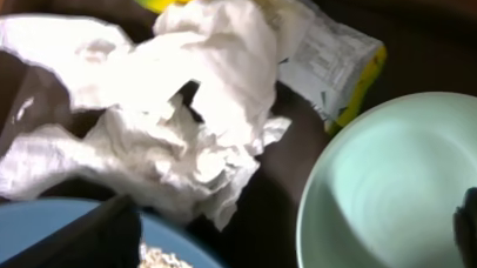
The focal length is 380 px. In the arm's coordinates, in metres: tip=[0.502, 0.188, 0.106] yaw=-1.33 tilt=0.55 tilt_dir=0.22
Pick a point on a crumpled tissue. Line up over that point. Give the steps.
Crumpled tissue: pixel (180, 109)
Where the gripper would land: (290, 174)
Offset right in the picture ≈ -0.057 m
Offset up in the picture ≈ 0.033 m
Picture right, in the arm's axes = (cos(yaw), sin(yaw)) = (cos(-1.33), sin(-1.33)) = (0.238, -0.971)
Picture up, in the arm's axes = (-sin(yaw), cos(yaw)) = (0.971, 0.238)
Move = offset right * picture right + offset up * picture up = -0.057 * (0.238, -0.971) + 0.033 * (0.971, 0.238) = (0.018, 0.063) m
Target = tip + move = (0.502, 0.188) + (0.018, 0.063) = (0.520, 0.251) m
Length of the move = sqrt(0.018^2 + 0.063^2) = 0.066 m
Already lined up (within 0.02 m)? 0.066 >= 0.02, so no
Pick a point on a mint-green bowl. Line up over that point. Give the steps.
Mint-green bowl: pixel (414, 167)
Where the gripper would land: (290, 174)
Offset right in the picture ≈ 0.067 m
Offset up in the picture ≈ 0.004 m
Picture right, in the arm's axes = (cos(yaw), sin(yaw)) = (cos(-1.33), sin(-1.33)) = (0.238, -0.971)
Picture up, in the arm's axes = (-sin(yaw), cos(yaw)) = (0.971, 0.238)
Move = offset right * picture right + offset up * picture up = 0.067 * (0.238, -0.971) + 0.004 * (0.971, 0.238) = (0.020, -0.064) m
Target = tip + move = (0.502, 0.188) + (0.020, -0.064) = (0.522, 0.124) m
Length of the move = sqrt(0.020^2 + (-0.064)^2) = 0.067 m
Already lined up (within 0.02 m)? 0.067 >= 0.02, so no
